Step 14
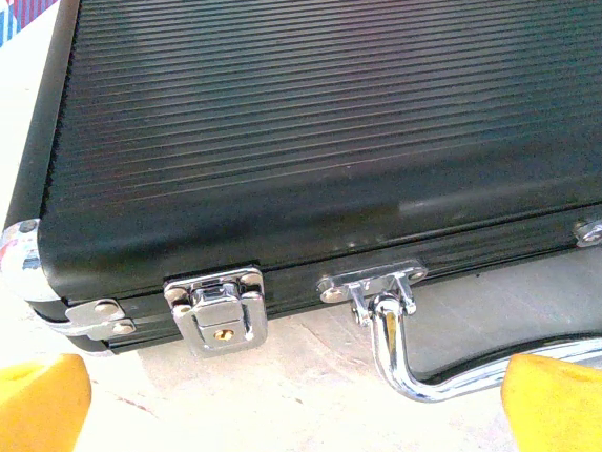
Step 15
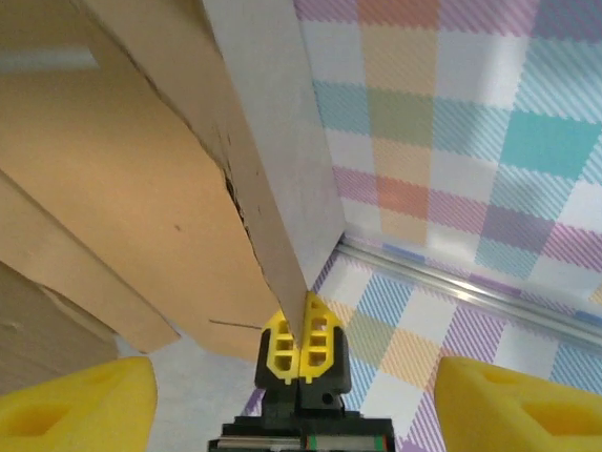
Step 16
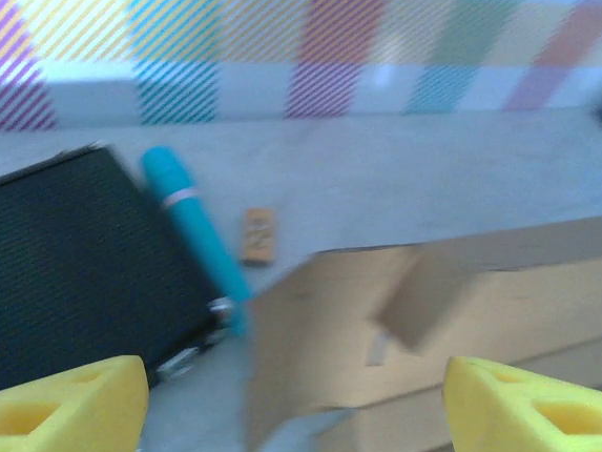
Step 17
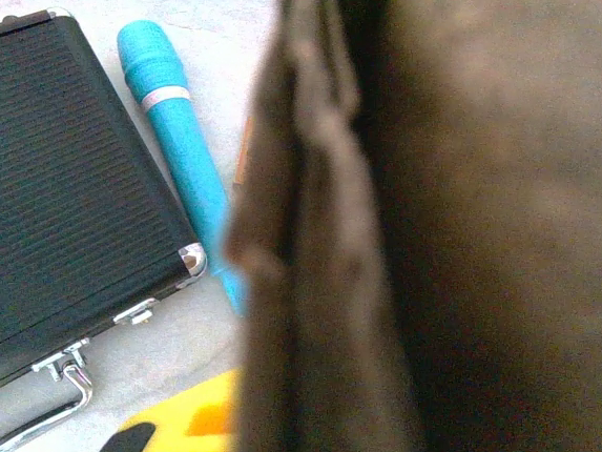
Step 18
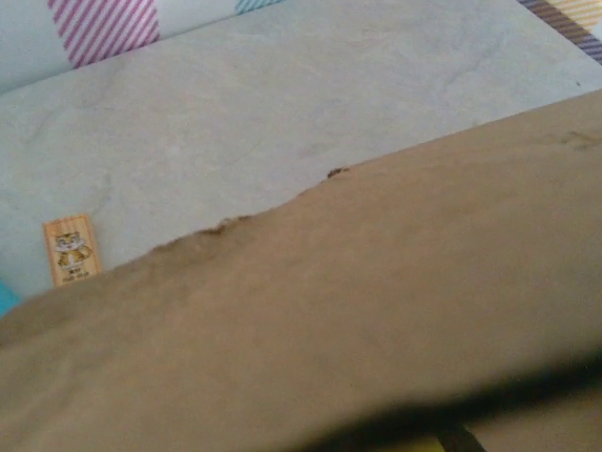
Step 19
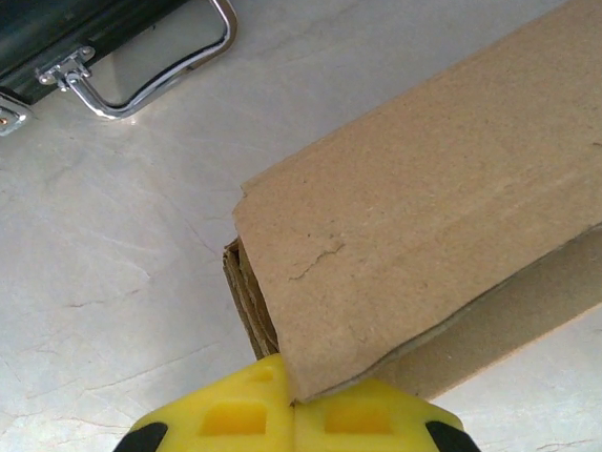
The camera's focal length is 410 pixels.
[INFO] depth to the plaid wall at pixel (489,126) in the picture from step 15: 19 inches
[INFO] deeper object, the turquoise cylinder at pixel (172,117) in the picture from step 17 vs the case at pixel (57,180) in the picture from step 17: the turquoise cylinder
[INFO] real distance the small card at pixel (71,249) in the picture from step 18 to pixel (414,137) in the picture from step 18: 12 inches
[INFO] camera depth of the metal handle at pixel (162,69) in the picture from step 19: 10 inches
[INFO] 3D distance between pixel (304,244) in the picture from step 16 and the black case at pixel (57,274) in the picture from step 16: 9 inches
